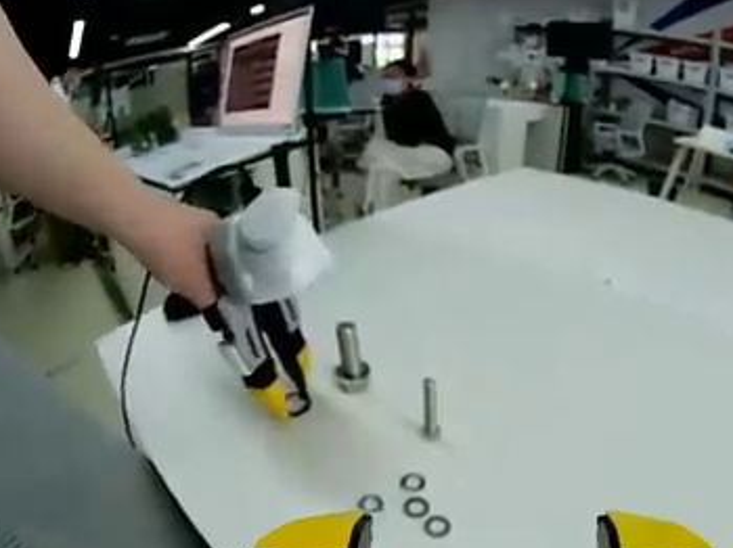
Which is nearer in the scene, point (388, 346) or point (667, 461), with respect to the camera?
point (667, 461)

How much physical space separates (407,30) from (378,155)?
4.026 metres

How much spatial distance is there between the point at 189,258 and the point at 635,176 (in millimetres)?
4618

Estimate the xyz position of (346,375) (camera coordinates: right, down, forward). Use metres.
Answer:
(-0.021, 0.097, 0.422)

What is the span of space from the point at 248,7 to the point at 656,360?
5.896m

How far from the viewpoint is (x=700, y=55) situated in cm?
335.1

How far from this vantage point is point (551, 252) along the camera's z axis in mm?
673

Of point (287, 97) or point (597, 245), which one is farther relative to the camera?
point (287, 97)

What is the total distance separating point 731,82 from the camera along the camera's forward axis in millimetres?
3129

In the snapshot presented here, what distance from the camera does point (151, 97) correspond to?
4.926m

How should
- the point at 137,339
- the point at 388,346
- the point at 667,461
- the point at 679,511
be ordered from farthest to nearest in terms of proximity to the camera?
the point at 137,339 → the point at 388,346 → the point at 667,461 → the point at 679,511

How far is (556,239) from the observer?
72.2 centimetres

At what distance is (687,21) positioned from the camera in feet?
11.173

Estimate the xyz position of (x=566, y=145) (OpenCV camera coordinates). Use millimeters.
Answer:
(1768, -1231, 3654)

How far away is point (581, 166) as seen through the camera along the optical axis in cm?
376.9

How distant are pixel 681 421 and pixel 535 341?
185 millimetres

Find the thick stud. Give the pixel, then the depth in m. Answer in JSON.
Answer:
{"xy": [348, 354], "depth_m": 0.410}

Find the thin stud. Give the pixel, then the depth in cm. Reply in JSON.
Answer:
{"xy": [430, 406], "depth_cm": 33.8}

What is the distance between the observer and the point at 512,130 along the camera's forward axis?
131.21 inches
